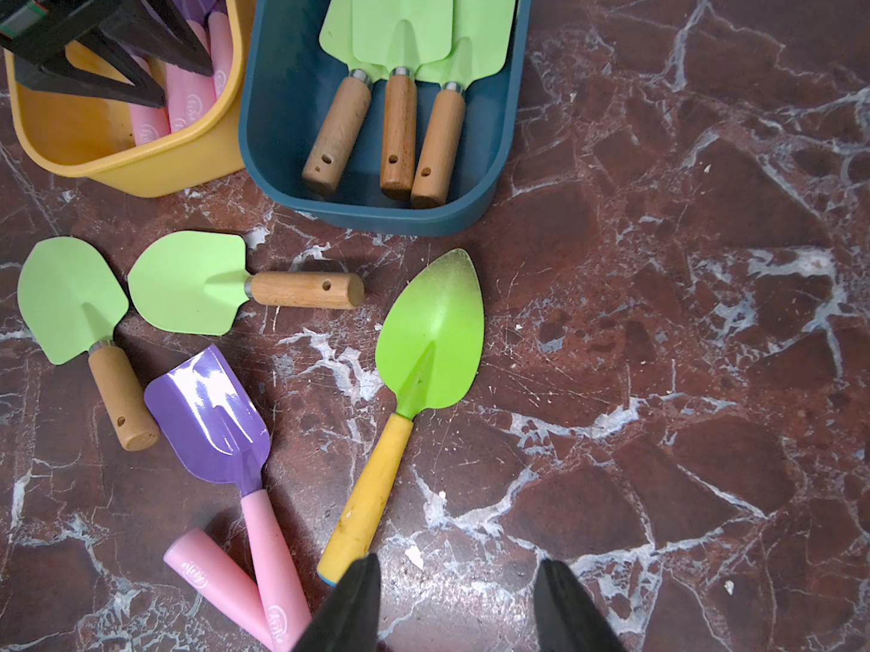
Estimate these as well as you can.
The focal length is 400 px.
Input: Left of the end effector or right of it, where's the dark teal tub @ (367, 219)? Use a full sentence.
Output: Relative to the end effector, the dark teal tub @ (367, 219) falls on the left.
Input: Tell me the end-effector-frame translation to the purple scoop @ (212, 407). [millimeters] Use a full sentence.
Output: It's 174 millimeters left, 76 millimeters down and 174 millimeters forward in the gripper's frame.
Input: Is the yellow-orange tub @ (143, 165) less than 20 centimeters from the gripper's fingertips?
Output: No.
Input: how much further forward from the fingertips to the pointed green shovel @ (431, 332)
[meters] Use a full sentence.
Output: Along the tool axis, the pointed green shovel @ (431, 332) sits beyond the tool tip by 0.195 meters.
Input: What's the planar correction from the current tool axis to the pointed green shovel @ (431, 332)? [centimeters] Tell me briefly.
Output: Go 1.9 centimeters left and 3.1 centimeters down.
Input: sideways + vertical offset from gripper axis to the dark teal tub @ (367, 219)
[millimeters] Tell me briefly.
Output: Go 54 millimeters left and 44 millimeters up.
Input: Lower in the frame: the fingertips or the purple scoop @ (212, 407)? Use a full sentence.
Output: In the frame, the fingertips appear lower than the purple scoop @ (212, 407).
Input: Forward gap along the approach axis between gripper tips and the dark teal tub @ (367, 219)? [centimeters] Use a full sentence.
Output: The axial distance from the jaws to the dark teal tub @ (367, 219) is 18.3 centimeters.
